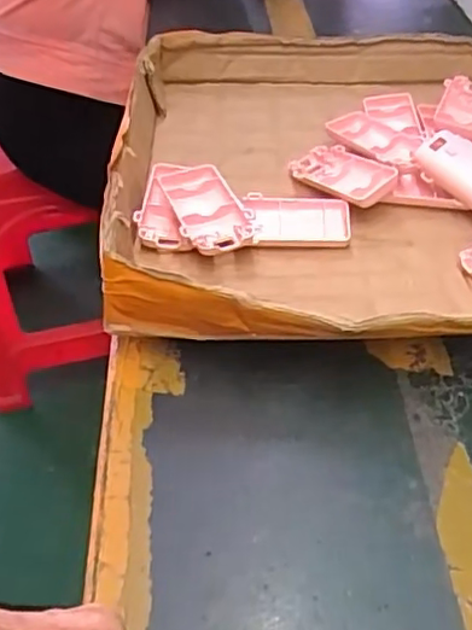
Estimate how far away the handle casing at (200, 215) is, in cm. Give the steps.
Opposite edges: (189, 167), (227, 252)
Actual size ≈ 7.0 cm
Size in the image = √((227 - 189)² + (252 - 167)²) = 93 px
Focal length ≈ 680 px
Depth = focal length · actual size / size in the image = 680 · 7.0 / 93 = 51.2 cm
